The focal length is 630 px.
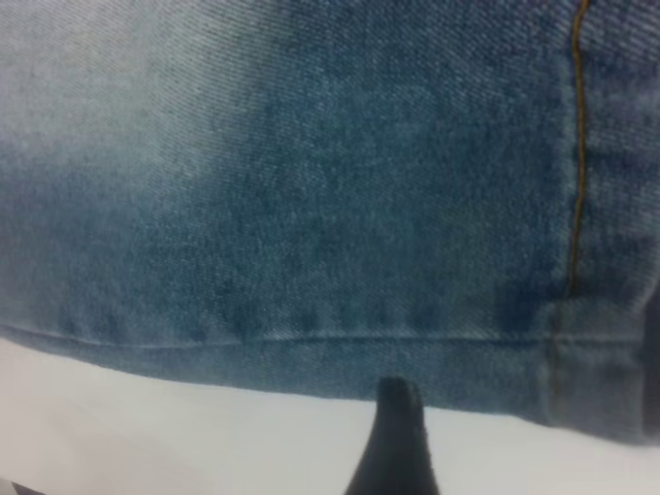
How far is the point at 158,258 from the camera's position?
6.91 inches

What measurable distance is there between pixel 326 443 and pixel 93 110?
0.389 ft

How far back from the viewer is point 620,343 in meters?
0.125

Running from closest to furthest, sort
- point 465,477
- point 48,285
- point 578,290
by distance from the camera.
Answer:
point 465,477 < point 578,290 < point 48,285

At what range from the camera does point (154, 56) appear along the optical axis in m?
0.150

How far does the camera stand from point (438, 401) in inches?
4.38

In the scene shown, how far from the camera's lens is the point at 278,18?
13.2cm

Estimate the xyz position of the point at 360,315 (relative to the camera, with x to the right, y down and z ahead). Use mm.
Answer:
(9, 15, 156)

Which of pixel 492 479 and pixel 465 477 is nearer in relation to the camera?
pixel 465 477

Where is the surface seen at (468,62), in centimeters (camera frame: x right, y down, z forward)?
(2.7, -3.6, 12.0)

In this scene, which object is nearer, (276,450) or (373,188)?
(373,188)

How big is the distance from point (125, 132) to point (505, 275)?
10.2 centimetres

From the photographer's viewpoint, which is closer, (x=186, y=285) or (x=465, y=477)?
(x=465, y=477)

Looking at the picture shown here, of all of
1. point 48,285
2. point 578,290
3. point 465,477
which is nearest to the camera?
point 465,477

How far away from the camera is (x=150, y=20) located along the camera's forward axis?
0.481 feet

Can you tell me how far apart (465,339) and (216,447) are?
0.117m

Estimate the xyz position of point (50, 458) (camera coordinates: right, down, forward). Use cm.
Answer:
(-12.3, 9.2, 28.5)

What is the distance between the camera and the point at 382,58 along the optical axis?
0.128 m

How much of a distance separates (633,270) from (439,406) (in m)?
0.048

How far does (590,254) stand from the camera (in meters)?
0.125

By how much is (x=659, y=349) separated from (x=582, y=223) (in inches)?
1.13

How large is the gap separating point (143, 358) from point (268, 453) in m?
0.054

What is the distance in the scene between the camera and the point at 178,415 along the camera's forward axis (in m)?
0.227
